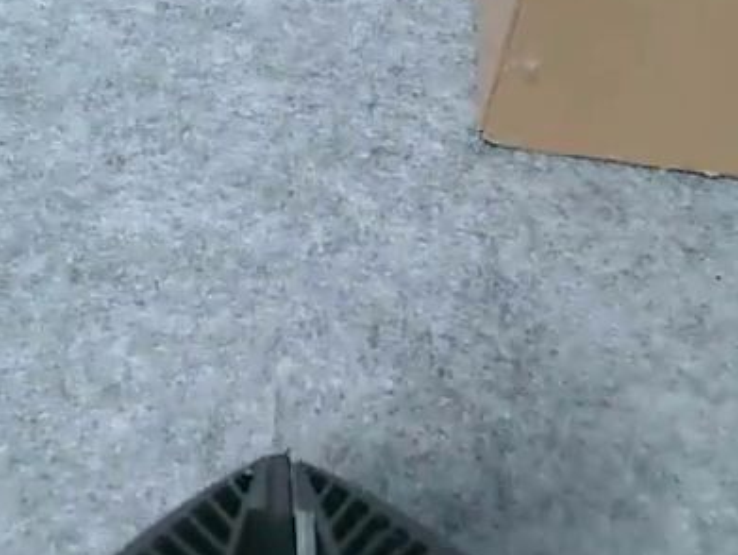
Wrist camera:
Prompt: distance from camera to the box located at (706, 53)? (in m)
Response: 0.220 m.

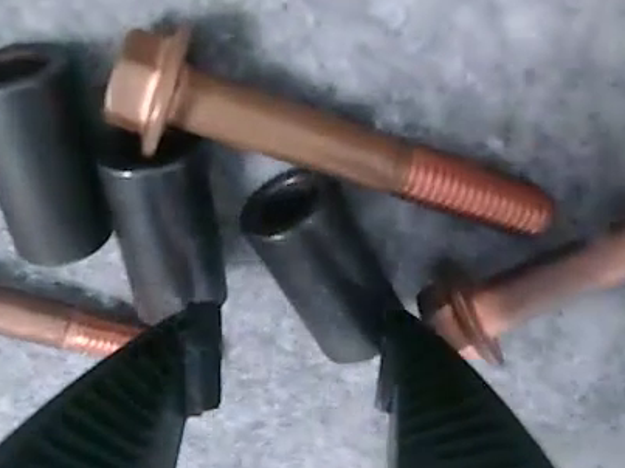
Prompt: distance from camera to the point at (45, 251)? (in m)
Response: 0.119 m.

